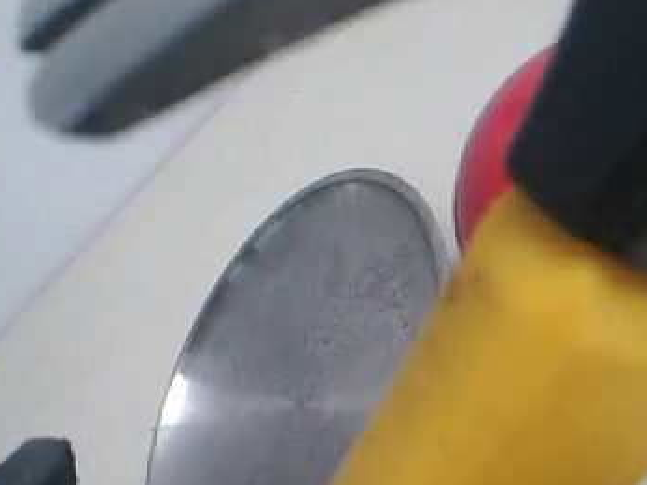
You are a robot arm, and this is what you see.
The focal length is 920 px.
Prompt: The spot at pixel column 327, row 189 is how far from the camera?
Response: Approx. 409 millimeters

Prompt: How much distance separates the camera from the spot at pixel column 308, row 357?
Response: Approx. 391 millimeters

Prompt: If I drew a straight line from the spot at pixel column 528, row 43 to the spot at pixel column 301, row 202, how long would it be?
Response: Approx. 122 millimeters

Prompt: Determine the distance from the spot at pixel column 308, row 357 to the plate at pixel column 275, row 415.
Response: Approx. 29 millimeters

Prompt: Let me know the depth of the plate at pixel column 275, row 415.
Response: Approx. 393 millimeters

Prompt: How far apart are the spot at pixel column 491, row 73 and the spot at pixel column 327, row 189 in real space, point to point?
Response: Approx. 86 millimeters

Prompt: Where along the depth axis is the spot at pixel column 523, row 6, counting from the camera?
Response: Approx. 378 millimeters

